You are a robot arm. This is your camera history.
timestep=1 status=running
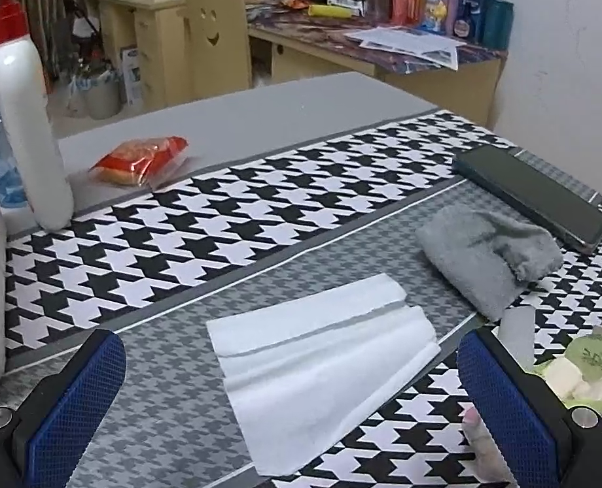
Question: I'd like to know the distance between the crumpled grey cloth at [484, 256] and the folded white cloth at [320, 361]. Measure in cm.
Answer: 13.0 cm

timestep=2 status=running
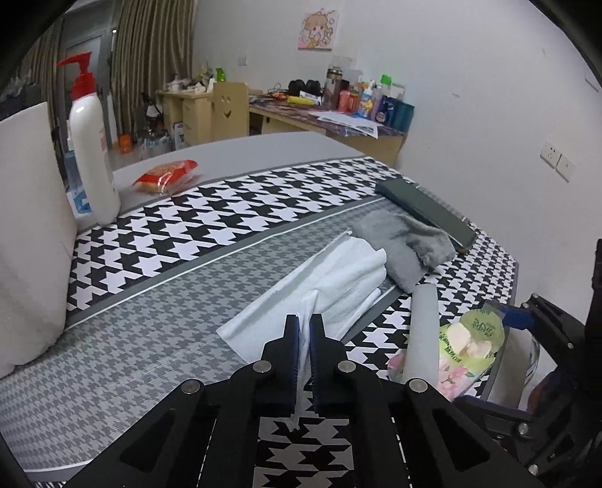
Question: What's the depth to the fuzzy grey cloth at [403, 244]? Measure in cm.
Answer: 20.1 cm from the camera.

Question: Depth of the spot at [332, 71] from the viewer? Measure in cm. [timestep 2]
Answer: Maybe 80.2 cm.

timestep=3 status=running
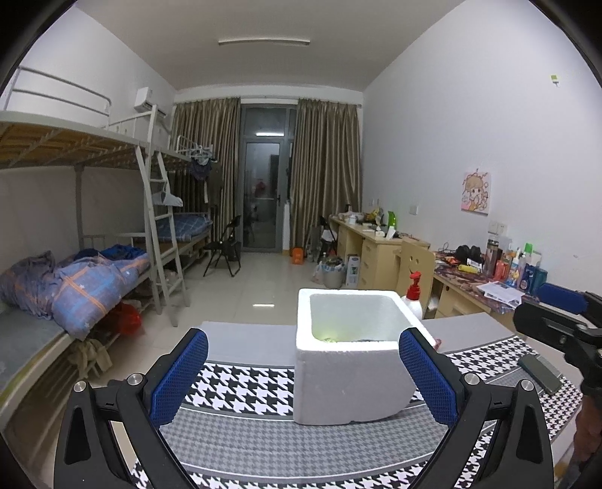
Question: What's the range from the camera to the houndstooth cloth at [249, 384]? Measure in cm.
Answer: The depth is 36.7 cm.

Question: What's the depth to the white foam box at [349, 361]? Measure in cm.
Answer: It's about 24.4 cm away.

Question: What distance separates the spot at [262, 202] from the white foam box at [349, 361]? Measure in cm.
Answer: It comes to 382.0 cm.

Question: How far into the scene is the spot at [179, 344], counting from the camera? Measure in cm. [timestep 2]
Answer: Looks like 12.5 cm.

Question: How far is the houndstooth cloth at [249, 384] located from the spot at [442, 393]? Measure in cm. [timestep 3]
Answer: Estimated: 37.7 cm.

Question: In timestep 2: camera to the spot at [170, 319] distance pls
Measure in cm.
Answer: It's about 13.6 cm away.

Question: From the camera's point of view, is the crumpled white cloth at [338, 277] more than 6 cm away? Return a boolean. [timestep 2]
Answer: True

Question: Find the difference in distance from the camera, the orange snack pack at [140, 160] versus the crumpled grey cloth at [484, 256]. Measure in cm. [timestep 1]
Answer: Roughly 6.4 cm.

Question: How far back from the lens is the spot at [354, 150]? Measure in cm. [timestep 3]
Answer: Around 353.4 cm.

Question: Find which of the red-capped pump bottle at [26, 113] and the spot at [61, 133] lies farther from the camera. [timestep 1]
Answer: The spot at [61, 133] is the more distant one.

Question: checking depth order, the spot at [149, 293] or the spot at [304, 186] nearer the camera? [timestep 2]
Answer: The nearer one is the spot at [149, 293].

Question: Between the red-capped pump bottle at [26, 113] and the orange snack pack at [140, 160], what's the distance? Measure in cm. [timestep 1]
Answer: About 11.2 cm apart.

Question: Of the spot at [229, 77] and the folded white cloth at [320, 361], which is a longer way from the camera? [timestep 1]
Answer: The spot at [229, 77], by depth.

